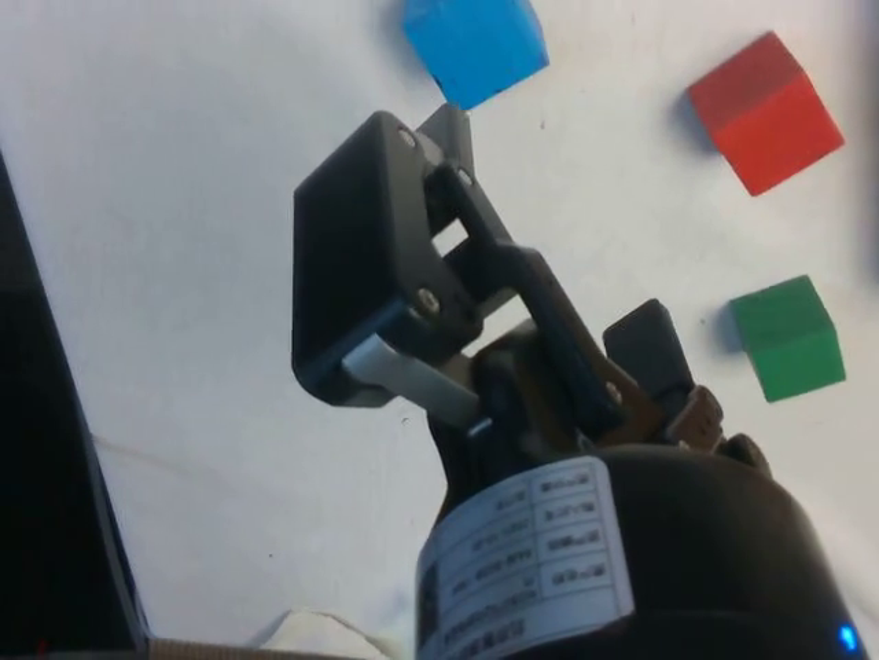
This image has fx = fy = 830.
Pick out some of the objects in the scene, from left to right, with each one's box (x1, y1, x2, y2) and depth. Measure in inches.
- blue cube: [404, 0, 548, 110]; 14.7 in
- red cube: [688, 33, 845, 195]; 15.6 in
- green cube: [731, 276, 846, 402]; 19.8 in

